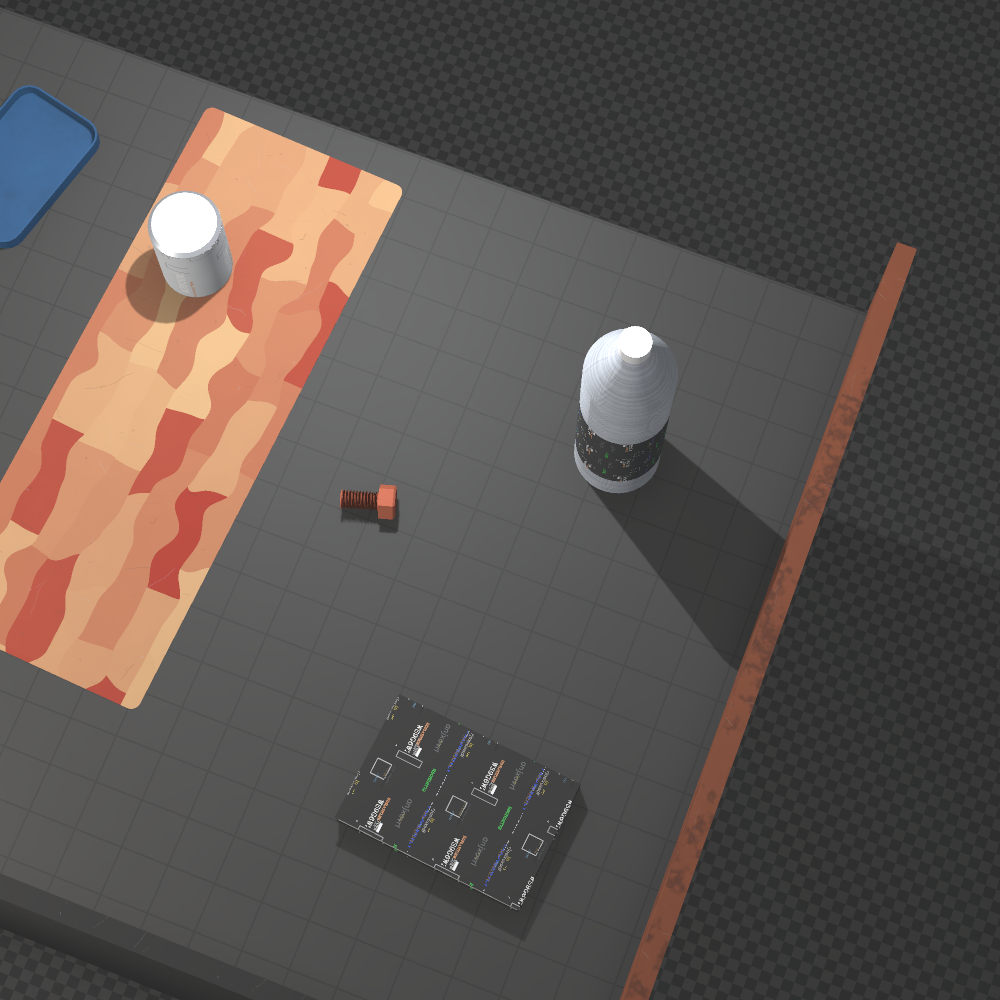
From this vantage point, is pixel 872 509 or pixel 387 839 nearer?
pixel 387 839

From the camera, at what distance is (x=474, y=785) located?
2.139 m

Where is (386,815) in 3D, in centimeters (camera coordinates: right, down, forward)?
(-10.9, 30.4, 213.0)

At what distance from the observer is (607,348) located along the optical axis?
79.10 inches

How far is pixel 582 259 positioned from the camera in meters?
2.325

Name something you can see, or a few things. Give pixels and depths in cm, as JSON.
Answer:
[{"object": "bottle", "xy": [624, 409], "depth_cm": 202.1}, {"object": "book", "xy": [458, 802], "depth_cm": 213.4}]

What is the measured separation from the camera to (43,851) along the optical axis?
214.2cm

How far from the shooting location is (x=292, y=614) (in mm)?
2212

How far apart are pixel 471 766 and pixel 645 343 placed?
46.3cm

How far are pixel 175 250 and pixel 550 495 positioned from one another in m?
0.449

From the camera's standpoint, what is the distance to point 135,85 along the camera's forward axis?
2.384 metres

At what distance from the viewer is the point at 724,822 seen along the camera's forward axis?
3009 millimetres

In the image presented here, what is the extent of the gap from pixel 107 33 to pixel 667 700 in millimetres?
1666

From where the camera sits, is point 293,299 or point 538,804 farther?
point 293,299

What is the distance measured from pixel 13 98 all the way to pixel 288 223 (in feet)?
1.077

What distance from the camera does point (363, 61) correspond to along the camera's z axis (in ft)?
10.979

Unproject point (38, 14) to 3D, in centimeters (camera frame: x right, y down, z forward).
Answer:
(-70.2, -73.9, 336.9)

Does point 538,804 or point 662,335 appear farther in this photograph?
point 662,335
